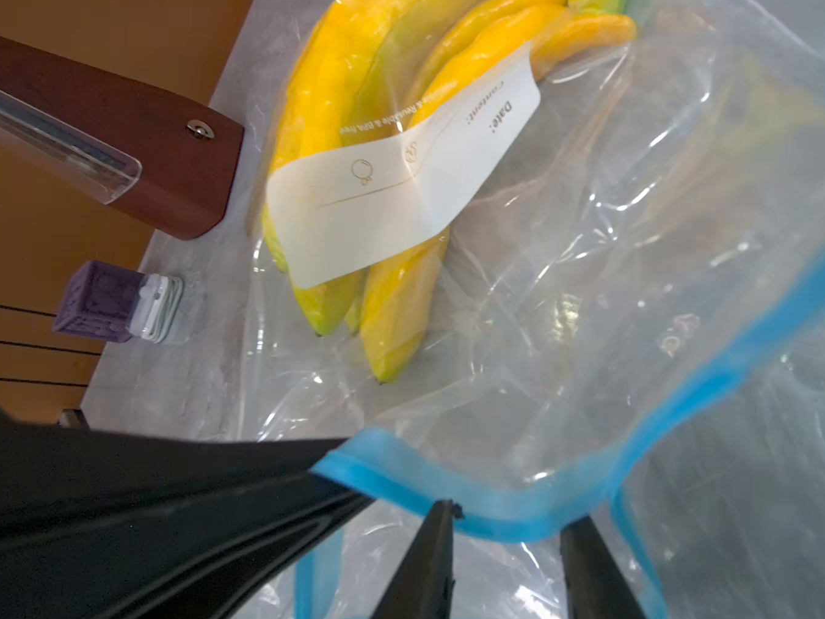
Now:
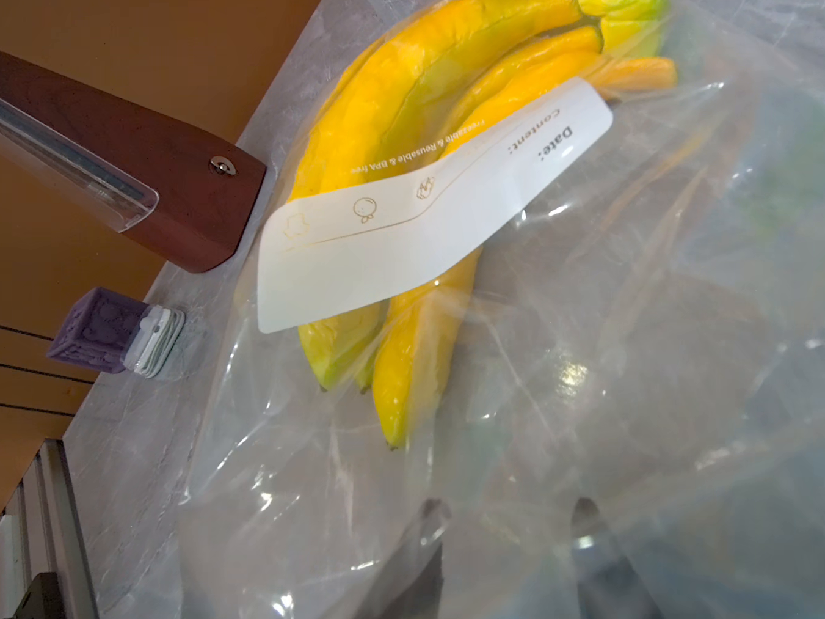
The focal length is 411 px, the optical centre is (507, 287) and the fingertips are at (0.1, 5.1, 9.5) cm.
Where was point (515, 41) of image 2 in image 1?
out of view
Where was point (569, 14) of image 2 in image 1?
out of view
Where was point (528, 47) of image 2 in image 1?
out of view
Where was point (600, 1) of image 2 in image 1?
out of view
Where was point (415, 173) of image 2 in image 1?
[400, 136]
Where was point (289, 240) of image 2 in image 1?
[298, 202]
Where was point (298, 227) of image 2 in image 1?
[303, 189]
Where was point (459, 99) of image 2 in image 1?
[431, 51]
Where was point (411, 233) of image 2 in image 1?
[406, 196]
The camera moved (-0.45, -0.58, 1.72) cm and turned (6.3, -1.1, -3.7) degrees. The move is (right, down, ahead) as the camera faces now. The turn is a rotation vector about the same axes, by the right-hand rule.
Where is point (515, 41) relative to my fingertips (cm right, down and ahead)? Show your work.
Same point in image 1: out of view, so can't triangulate
Estimated depth ~ 21.3 cm
Right of the camera ~ 0.4 cm
Down from the camera ~ -11.9 cm
Offset = (right, down, depth) - fingertips = (0.4, -11.9, 21.3) - (0.1, 5.1, 9.5) = (0.3, -17.0, 11.8) cm
Would the fingertips close on that exact spot? no
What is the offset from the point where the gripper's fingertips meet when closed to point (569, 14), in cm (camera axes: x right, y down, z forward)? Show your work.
Same point in image 1: out of view, so can't triangulate
Estimated depth ~ 21.2 cm
Right of the camera ~ 3.2 cm
Down from the camera ~ -13.1 cm
Offset = (right, down, depth) - fingertips = (3.2, -13.1, 21.2) - (0.1, 5.1, 9.5) = (3.1, -18.2, 11.7) cm
Would the fingertips close on that exact spot? no
